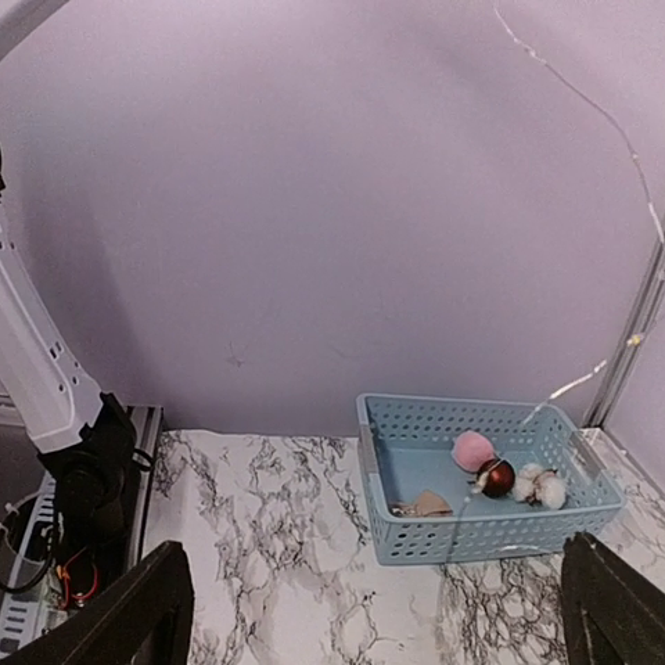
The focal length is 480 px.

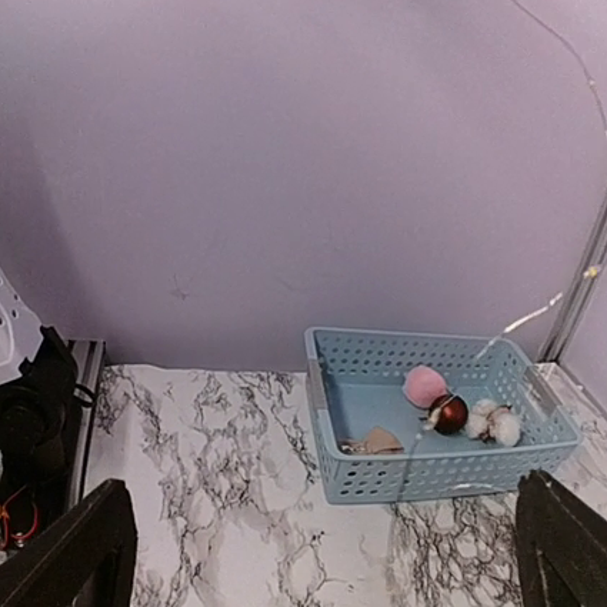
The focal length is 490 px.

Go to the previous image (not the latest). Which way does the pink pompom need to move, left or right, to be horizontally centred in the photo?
Left
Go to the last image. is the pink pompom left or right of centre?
Right
